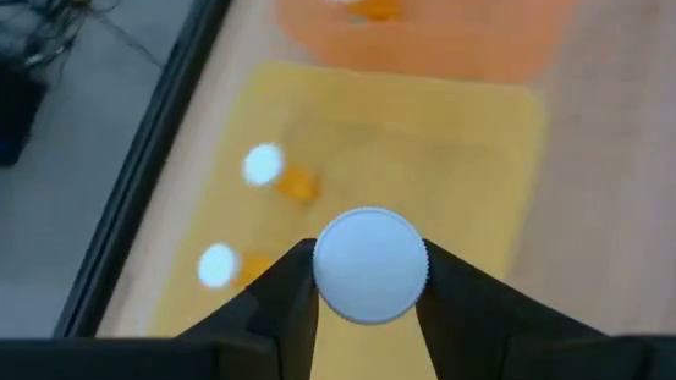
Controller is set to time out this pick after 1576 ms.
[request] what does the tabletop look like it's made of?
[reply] It looks like light wood or a wood-effect laminate.
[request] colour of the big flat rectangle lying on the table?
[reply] Yellow
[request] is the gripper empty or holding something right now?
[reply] It's holding something with a round white top between its fingers.
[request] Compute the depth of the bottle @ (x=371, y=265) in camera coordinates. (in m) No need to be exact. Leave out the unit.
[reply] 0.09
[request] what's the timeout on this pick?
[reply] The pick times out after 1576 ms.
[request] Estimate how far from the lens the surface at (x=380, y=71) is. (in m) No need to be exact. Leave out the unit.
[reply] 0.30
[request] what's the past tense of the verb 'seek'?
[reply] The past tense of 'seek' is 'sought'.
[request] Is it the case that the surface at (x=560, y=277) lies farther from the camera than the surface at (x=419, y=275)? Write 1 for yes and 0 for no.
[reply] 1
